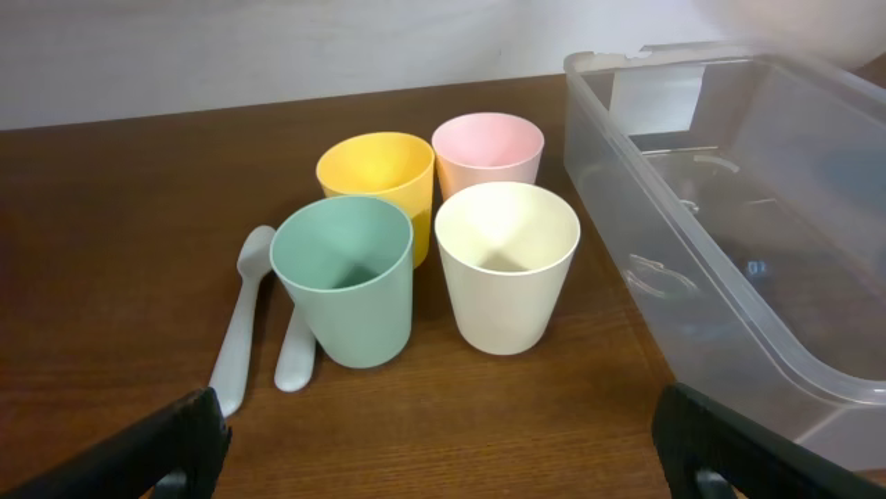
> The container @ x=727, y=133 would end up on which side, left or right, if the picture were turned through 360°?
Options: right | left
right
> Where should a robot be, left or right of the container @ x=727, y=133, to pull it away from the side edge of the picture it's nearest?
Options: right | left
left
